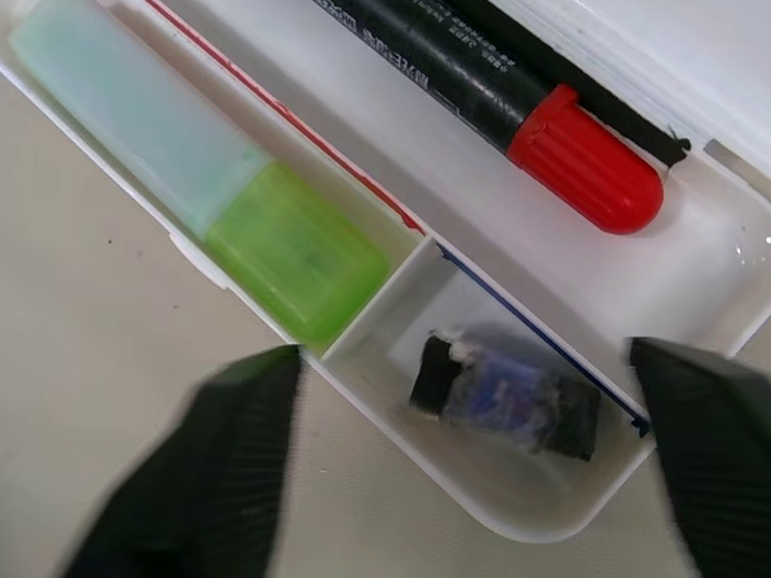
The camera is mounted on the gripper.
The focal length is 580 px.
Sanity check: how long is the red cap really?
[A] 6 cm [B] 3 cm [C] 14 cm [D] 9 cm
[B]
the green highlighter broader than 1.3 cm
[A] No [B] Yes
[B]
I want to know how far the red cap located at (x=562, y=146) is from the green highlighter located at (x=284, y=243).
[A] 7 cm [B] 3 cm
[A]
